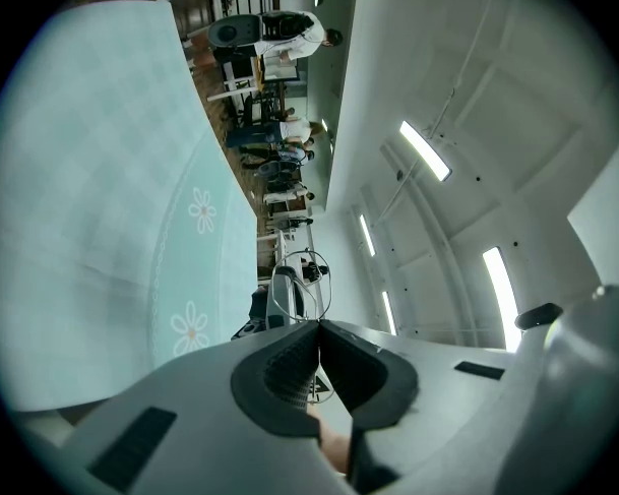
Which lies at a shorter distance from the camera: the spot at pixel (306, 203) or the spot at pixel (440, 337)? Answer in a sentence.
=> Between the spot at pixel (306, 203) and the spot at pixel (440, 337), the one more in the foreground is the spot at pixel (440, 337).
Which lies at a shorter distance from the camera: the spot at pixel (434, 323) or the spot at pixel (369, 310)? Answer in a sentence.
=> Of the spot at pixel (434, 323) and the spot at pixel (369, 310), the camera is closer to the spot at pixel (434, 323).
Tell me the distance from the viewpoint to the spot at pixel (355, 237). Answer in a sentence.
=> Relative to the camera, the spot at pixel (355, 237) sits at a depth of 4.8 m.
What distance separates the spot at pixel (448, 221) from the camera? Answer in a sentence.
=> The spot at pixel (448, 221) sits 2.1 m from the camera.
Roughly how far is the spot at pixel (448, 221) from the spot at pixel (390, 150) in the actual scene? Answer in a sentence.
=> The Euclidean distance from the spot at pixel (448, 221) to the spot at pixel (390, 150) measures 2.0 m.
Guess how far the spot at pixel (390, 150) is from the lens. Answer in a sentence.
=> The spot at pixel (390, 150) has a depth from the camera of 2.9 m.
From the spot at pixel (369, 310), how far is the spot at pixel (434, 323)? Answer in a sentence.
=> From the spot at pixel (369, 310) to the spot at pixel (434, 323) it is 1.8 m.
